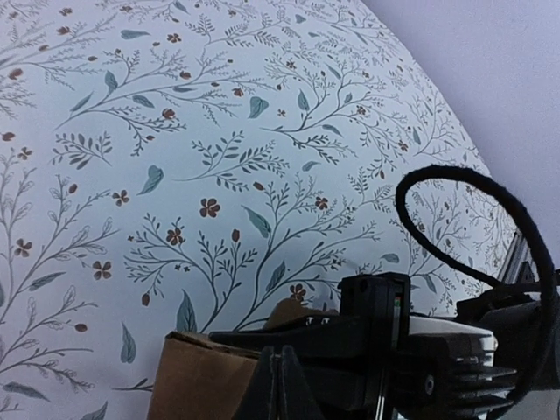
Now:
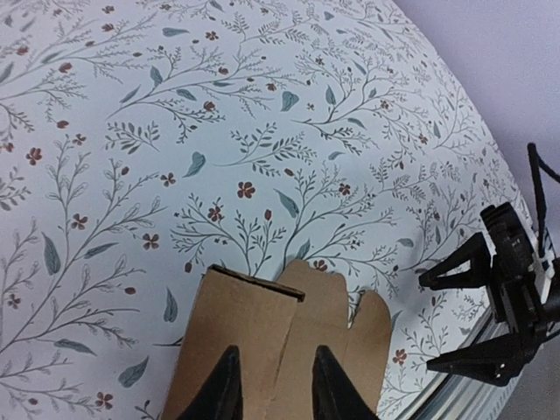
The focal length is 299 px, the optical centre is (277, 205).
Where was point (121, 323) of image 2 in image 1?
[73, 364]
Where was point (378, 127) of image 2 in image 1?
[355, 134]
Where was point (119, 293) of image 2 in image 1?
[69, 330]
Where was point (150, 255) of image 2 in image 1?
[101, 286]
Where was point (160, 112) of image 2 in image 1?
[114, 121]
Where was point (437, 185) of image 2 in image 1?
[420, 194]
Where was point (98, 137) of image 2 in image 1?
[45, 151]
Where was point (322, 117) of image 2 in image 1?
[294, 124]
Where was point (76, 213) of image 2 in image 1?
[20, 238]
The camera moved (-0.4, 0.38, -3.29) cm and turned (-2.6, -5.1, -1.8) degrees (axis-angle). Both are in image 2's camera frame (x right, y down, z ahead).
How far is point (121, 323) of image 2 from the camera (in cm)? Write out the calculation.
Match in image 1: (73, 364)
Lens distortion: too large to triangulate
Depth by eye ≈ 19.0 cm
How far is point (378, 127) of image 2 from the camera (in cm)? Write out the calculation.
Match in image 1: (355, 134)
Lens distortion: too large to triangulate
Depth by eye ≈ 35.5 cm
